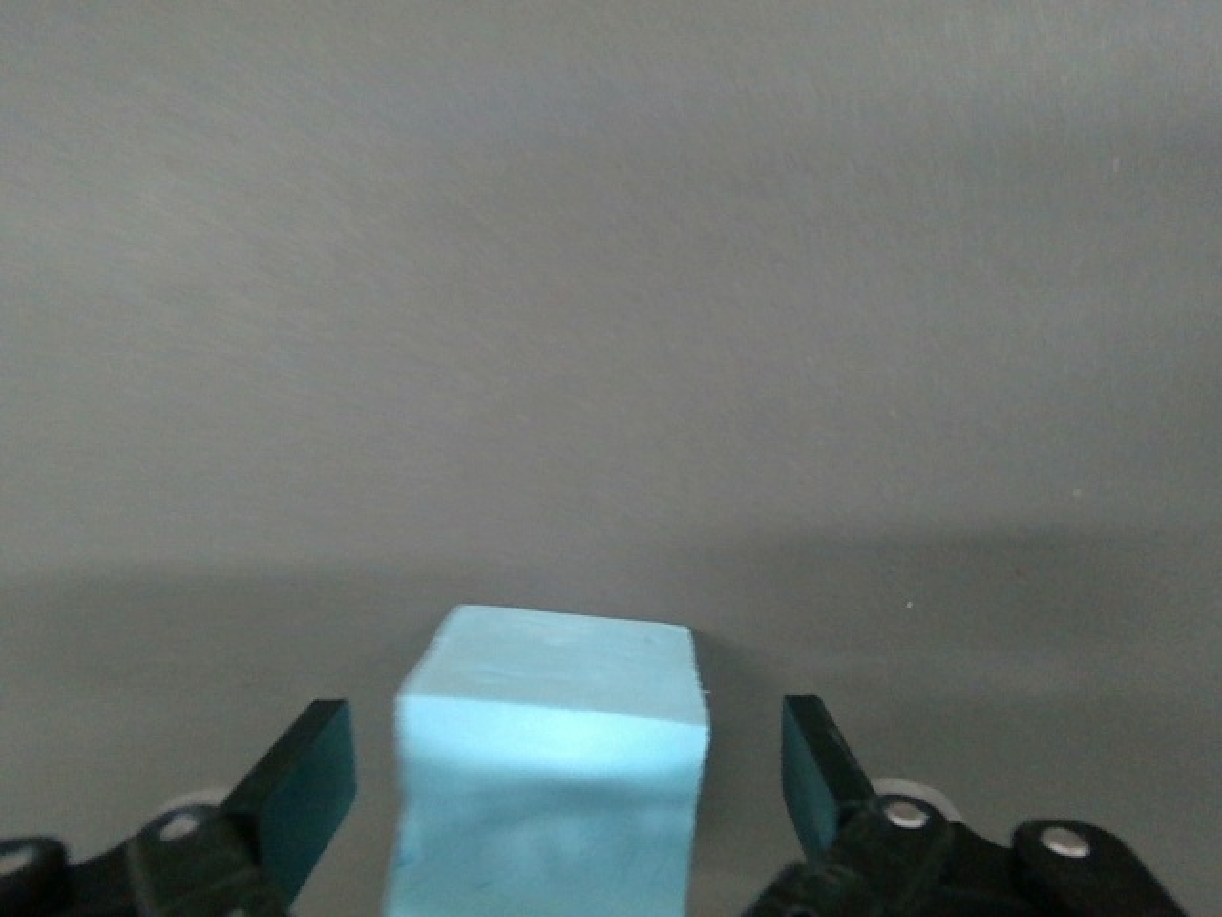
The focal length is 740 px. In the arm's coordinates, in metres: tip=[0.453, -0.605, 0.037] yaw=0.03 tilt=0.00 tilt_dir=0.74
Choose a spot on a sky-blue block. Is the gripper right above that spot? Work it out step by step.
Sky-blue block: at (550, 767)
Going straight down, the gripper lands at: (570, 746)
Error right in the image ≈ -0.003 m
Error up in the image ≈ 0.005 m (as if seen from straight overhead; perspective puts the point's pixel below the landing spot)
Image right, in the arm's axes = (cos(yaw), sin(yaw)) = (cos(0.03), sin(0.03)) = (1.000, 0.030)
Image up, in the arm's axes = (-sin(yaw), cos(yaw)) = (-0.030, 1.000)
Move = error right × image right + error up × image up = -0.003 × (1.000, 0.030) + 0.005 × (-0.030, 1.000) = (-0.003, 0.005) m
New position = tip + move = (0.453, -0.605) + (-0.003, 0.005) = (0.450, -0.600) m
Distance to move = √((-0.003)² + 0.005²) = 0.006 m
Lined up (within 0.02 m)? 0.006 < 0.02, so yes
